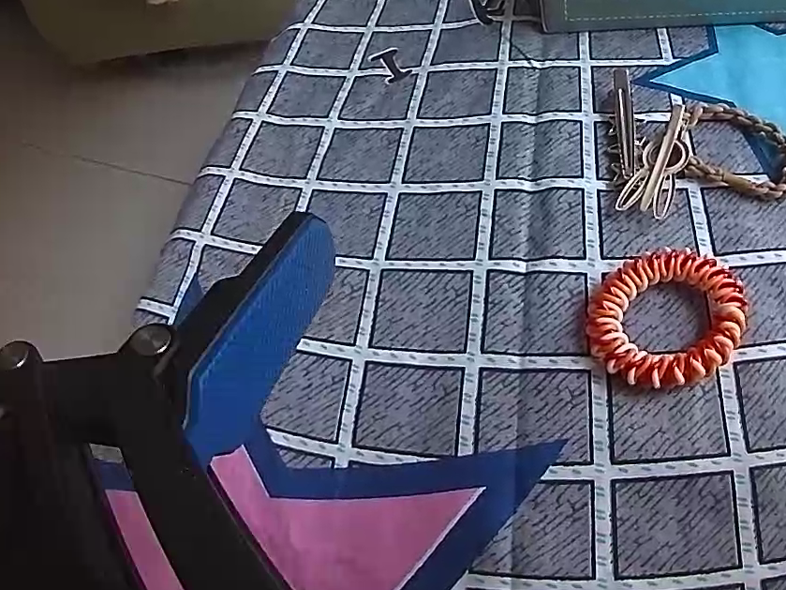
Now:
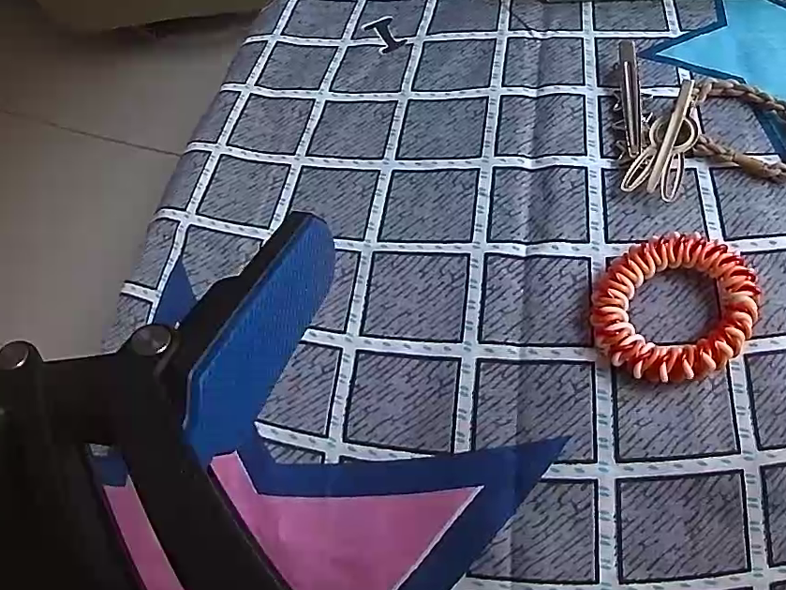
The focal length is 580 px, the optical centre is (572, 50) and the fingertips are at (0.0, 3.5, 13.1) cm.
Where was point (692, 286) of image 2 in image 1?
[683, 299]
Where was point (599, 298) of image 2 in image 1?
[594, 310]
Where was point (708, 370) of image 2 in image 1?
[699, 377]
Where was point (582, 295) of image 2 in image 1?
[578, 308]
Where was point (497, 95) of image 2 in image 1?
[498, 122]
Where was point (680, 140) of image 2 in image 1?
[672, 161]
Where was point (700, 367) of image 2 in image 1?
[690, 373]
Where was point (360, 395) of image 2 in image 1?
[368, 403]
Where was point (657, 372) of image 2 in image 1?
[649, 379]
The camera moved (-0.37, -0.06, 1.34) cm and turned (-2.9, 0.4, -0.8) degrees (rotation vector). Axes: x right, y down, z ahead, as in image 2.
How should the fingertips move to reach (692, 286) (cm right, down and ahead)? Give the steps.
In image 1: (683, 299)
Lens distortion: too large to triangulate
Depth by eye ≈ 18.4 cm
Right of the camera ≈ 4.1 cm
Down from the camera ≈ 8.1 cm
From the fingertips = (right, down, depth) - fingertips = (4.1, 8.1, 18.4) - (0.0, 3.5, 13.1) = (4.1, 4.6, 5.3) cm
Between the fingers? no
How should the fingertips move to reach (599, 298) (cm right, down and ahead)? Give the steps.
In image 1: (594, 310)
Lens distortion: too large to triangulate
Depth by eye ≈ 17.4 cm
Right of the camera ≈ 0.8 cm
Down from the camera ≈ 7.9 cm
From the fingertips = (right, down, depth) - fingertips = (0.8, 7.9, 17.4) - (0.0, 3.5, 13.1) = (0.8, 4.4, 4.3) cm
Between the fingers? no
